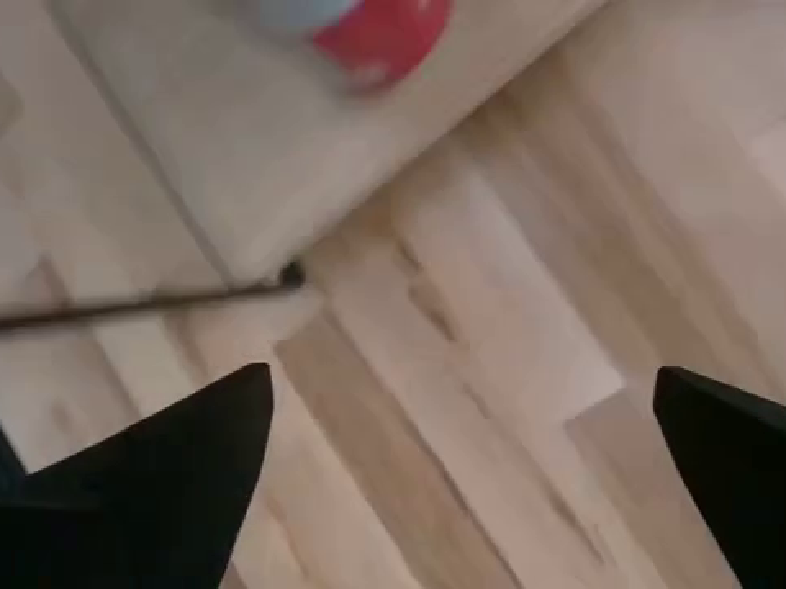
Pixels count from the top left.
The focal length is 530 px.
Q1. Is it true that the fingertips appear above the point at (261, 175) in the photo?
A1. No.

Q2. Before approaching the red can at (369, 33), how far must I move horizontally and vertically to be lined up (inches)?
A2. Move the gripper 1.1 in left and 2.8 in up.

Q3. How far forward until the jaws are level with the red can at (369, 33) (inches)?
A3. About 2.6 in.

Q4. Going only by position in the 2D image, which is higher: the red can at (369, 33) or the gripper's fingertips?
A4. The red can at (369, 33) is higher in the 2D image.

